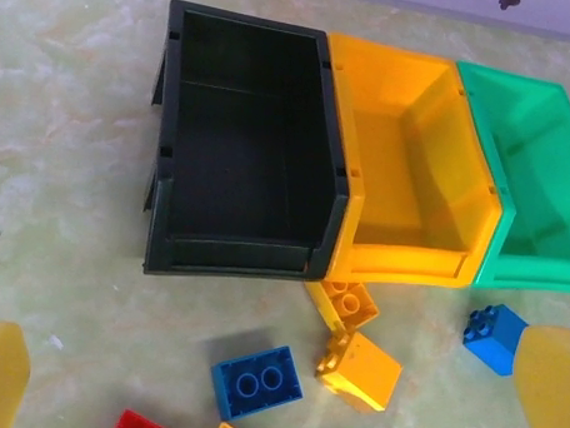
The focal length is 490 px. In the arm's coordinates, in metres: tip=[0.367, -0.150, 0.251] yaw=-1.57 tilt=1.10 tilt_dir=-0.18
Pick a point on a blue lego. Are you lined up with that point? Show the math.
Blue lego: pixel (256, 382)
Going straight down, the gripper lands at: (137, 414)
Offset right in the image ≈ 0.068 m
Offset up in the image ≈ 0.020 m
Image right, in the arm's axes = (cos(yaw), sin(yaw)) = (cos(-1.57), sin(-1.57)) = (0.001, -1.000)
Image up, in the arm's axes = (-sin(yaw), cos(yaw)) = (1.000, 0.001)
Move = offset right × image right + offset up × image up = 0.068 × (0.001, -1.000) + 0.020 × (1.000, 0.001) = (0.020, -0.068) m
Goal = tip + move = (0.367, -0.150) + (0.020, -0.068) = (0.387, -0.218) m
Distance to move = √(0.020² + (-0.068)²) = 0.071 m
Lined up (within 0.02 m)? 0.071 ≥ 0.02, so no
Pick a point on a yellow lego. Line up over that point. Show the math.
Yellow lego: pixel (344, 304)
Going straight down, the gripper lands at: (137, 414)
Offset right in the image ≈ 0.129 m
Offset up in the image ≈ 0.074 m
Image right, in the arm's axes = (cos(yaw), sin(yaw)) = (cos(-1.57), sin(-1.57)) = (0.001, -1.000)
Image up, in the arm's axes = (-sin(yaw), cos(yaw)) = (1.000, 0.001)
Move = offset right × image right + offset up × image up = 0.129 × (0.001, -1.000) + 0.074 × (1.000, 0.001) = (0.074, -0.129) m
Goal = tip + move = (0.367, -0.150) + (0.074, -0.129) = (0.441, -0.279) m
Distance to move = √(0.074² + (-0.129)²) = 0.149 m
Lined up before the move (within 0.02 m)? 0.149 ≥ 0.02, so no
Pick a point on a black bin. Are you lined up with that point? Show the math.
Black bin: pixel (245, 255)
Going straight down, the gripper lands at: (137, 414)
Offset right in the image ≈ 0.052 m
Offset up in the image ≈ 0.092 m
Image right, in the arm's axes = (cos(yaw), sin(yaw)) = (cos(-1.57), sin(-1.57)) = (0.001, -1.000)
Image up, in the arm's axes = (-sin(yaw), cos(yaw)) = (1.000, 0.001)
Move = offset right × image right + offset up × image up = 0.052 × (0.001, -1.000) + 0.092 × (1.000, 0.001) = (0.092, -0.052) m
Goal = tip + move = (0.367, -0.150) + (0.092, -0.052) = (0.459, -0.202) m
Distance to move = √(0.092² + (-0.052)²) = 0.106 m
Lined up (within 0.02 m)? 0.106 ≥ 0.02, so no
